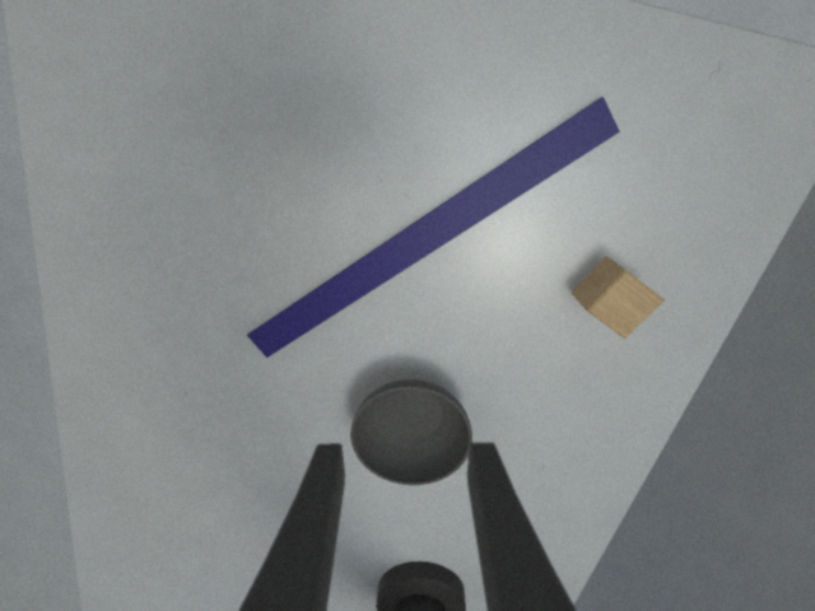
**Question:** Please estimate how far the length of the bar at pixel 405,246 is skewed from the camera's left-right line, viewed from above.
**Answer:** about 34 degrees

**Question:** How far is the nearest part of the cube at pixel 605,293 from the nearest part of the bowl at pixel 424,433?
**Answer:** about 110 mm

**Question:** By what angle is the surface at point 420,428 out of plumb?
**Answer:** about 90 degrees

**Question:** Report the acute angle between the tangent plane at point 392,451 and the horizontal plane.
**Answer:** about 46 degrees

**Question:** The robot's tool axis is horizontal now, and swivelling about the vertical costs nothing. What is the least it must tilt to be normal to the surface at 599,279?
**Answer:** about 0 degrees

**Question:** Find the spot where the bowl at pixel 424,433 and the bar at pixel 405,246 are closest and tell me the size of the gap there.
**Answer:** about 64 mm

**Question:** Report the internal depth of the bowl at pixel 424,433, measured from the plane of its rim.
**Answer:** about 31 mm

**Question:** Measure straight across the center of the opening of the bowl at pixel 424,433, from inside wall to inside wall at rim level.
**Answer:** about 88 mm

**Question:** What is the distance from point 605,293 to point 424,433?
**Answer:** about 183 mm

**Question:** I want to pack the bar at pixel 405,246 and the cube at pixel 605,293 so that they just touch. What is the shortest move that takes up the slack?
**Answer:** about 69 mm

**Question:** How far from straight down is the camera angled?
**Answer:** about 23 degrees

